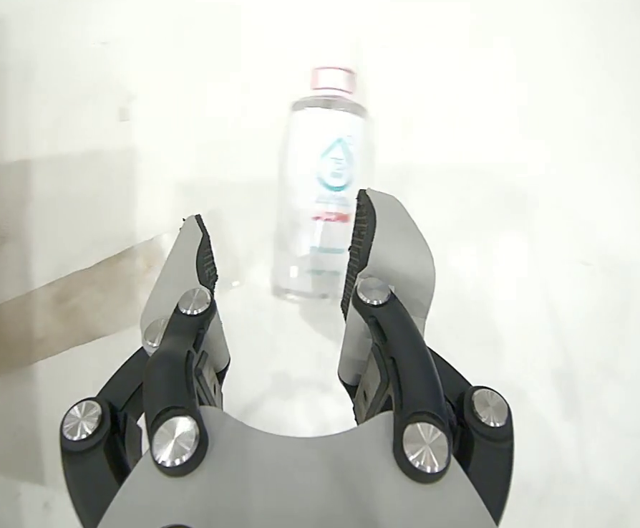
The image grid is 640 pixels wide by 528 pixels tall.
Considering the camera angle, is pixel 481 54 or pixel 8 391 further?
pixel 8 391

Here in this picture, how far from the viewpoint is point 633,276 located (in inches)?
6.56

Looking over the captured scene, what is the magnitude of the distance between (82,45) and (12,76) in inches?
2.55

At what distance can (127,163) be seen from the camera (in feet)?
0.690

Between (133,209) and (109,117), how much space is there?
0.064m

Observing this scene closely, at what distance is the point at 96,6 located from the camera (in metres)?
0.206

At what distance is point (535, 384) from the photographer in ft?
0.589

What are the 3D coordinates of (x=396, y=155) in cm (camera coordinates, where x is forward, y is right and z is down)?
(18.1, 3.9, -5.8)

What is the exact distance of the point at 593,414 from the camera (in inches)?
6.92

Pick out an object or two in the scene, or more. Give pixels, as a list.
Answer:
- clear bottle [323,188]

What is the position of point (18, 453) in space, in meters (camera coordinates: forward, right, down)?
(0.242, -0.209, 0.132)

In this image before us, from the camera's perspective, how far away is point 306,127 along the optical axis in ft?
0.484

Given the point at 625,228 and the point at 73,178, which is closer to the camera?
the point at 625,228

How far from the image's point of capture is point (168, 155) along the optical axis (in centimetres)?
20.5

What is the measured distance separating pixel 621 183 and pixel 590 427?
122mm

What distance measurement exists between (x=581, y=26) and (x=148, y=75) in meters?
0.255

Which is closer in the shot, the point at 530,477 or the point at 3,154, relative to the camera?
the point at 530,477

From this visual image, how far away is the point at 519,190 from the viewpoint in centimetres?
17.2
